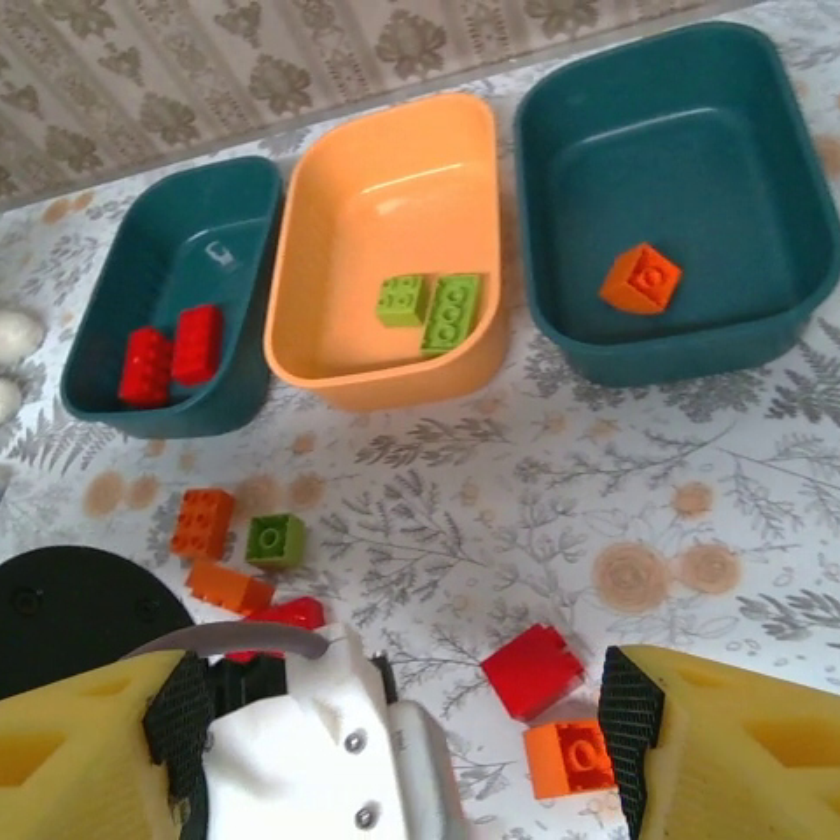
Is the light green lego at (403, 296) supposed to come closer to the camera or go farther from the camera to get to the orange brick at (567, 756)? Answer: closer
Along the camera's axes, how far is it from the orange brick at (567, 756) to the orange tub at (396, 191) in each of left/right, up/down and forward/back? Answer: 8.1 cm to the left, then 35.1 cm up, then 25.0 cm forward
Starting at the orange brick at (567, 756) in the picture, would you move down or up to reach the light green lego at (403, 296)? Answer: up
